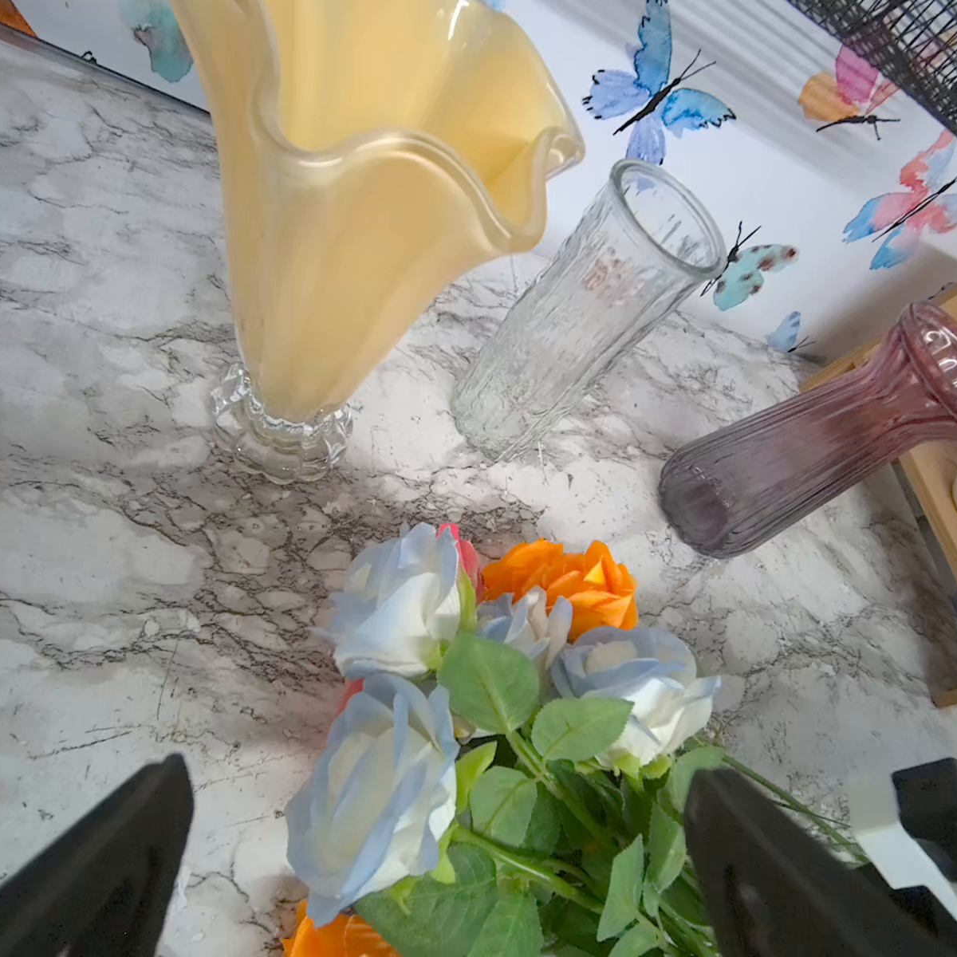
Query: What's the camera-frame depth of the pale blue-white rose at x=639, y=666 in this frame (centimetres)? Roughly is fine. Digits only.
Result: 22
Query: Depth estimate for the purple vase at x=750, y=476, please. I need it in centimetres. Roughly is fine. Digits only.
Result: 41
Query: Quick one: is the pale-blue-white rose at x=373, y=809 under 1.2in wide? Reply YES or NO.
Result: NO.
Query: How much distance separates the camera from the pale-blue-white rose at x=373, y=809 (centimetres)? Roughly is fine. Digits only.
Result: 18
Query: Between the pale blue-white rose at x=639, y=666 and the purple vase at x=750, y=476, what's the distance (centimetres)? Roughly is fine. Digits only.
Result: 26
